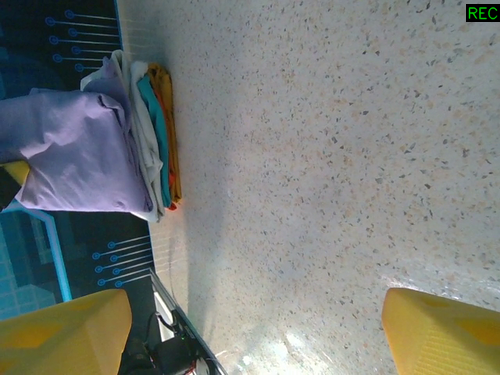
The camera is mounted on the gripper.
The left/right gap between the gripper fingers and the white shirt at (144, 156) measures 0.152 meters left.
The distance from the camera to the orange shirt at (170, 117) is 0.450 meters.
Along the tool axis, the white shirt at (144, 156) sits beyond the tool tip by 0.337 meters.
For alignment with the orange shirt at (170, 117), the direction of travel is left.
